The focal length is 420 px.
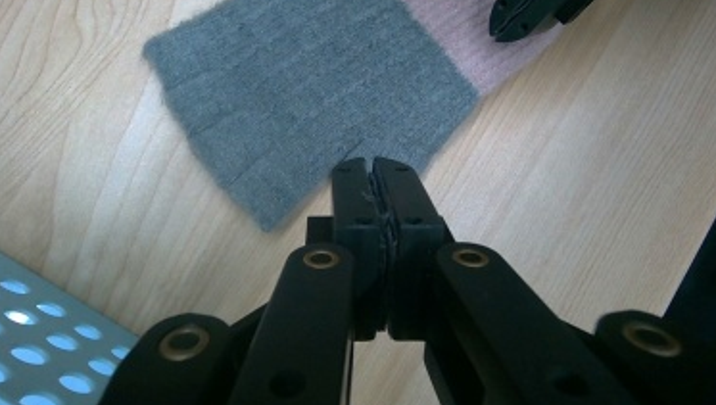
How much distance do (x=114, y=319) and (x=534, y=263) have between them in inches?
6.92

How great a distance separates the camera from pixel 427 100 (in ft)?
0.586

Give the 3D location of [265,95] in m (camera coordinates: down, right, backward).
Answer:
(-0.045, -0.038, -0.171)

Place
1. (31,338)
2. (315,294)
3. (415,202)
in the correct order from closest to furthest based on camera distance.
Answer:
(315,294)
(415,202)
(31,338)

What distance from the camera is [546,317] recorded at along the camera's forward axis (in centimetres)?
6.3

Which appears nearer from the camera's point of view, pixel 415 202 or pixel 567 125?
pixel 415 202

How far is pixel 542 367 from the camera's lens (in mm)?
54

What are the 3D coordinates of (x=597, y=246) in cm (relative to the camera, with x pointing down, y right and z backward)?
(1.9, 10.5, -18.6)

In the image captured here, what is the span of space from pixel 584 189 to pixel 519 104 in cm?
4.7

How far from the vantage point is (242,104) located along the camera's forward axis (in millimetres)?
171

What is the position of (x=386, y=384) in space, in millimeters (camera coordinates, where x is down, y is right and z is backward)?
(75, 12, -172)

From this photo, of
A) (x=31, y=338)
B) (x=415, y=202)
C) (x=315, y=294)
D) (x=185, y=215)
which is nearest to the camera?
(x=315, y=294)

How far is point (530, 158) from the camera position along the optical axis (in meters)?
0.185

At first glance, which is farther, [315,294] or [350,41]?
[350,41]

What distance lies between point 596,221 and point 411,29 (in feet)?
0.382

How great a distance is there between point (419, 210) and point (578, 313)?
0.131 metres

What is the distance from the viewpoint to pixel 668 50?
19.5 centimetres

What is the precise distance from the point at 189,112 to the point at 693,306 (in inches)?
9.47

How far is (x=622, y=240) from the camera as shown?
0.613 feet

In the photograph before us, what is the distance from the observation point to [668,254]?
0.619 ft

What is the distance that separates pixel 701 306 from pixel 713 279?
14 mm

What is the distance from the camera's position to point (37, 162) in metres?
0.164

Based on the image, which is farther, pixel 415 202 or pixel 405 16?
pixel 405 16
